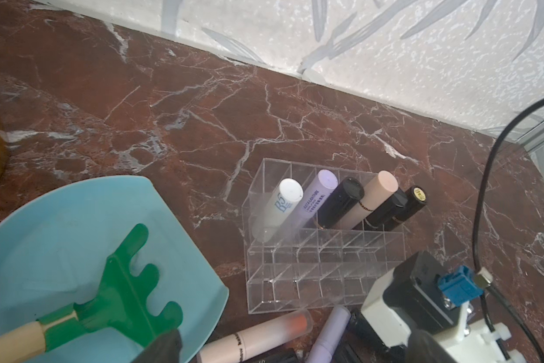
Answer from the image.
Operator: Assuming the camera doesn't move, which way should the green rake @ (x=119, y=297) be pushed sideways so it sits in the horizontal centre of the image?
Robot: Right
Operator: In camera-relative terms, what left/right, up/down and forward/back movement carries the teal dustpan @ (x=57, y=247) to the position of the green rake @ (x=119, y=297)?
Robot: Right by 5.0 centimeters, then down by 3.0 centimeters, then back by 1.0 centimeters
